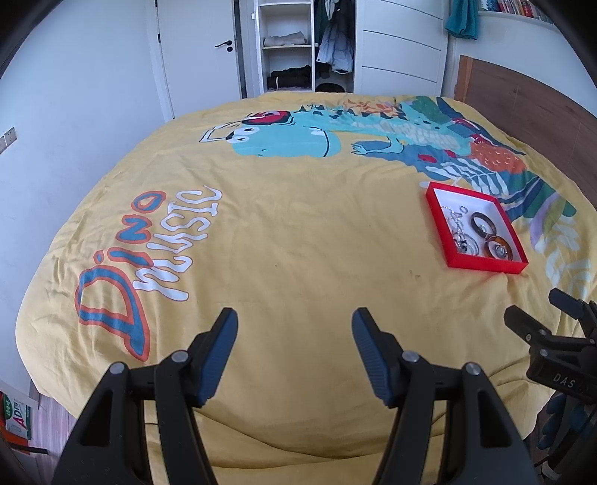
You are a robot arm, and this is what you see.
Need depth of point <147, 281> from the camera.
From where the picture was taken, point <147, 281> is about 302 mm away.
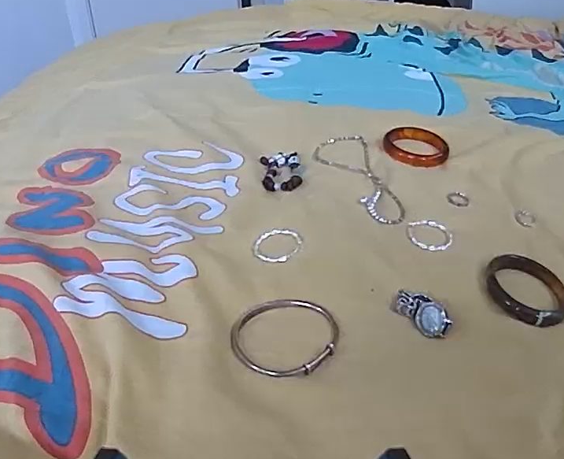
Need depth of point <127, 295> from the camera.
From where the picture was taken, point <127, 295> is about 335 mm away.
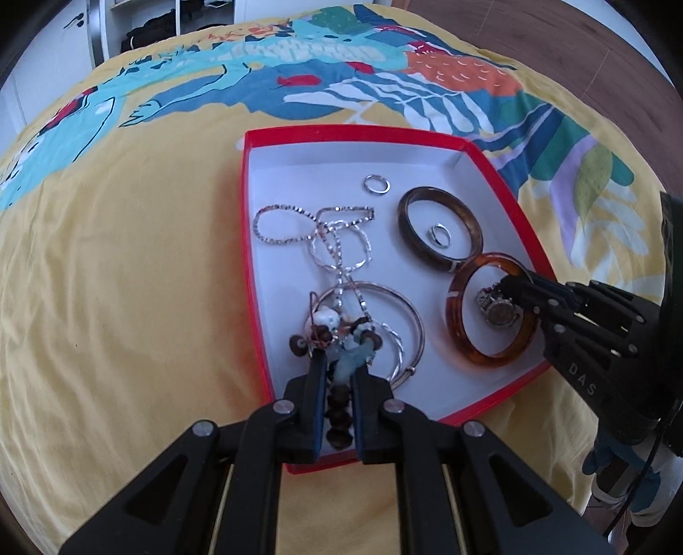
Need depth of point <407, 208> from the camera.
From where the picture was taken, point <407, 208> is about 191 mm away.
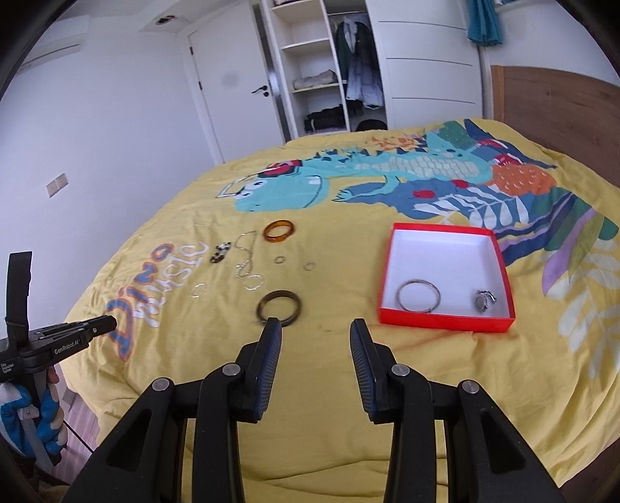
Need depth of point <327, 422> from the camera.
From where the picture was taken, point <327, 422> is about 237 mm away.
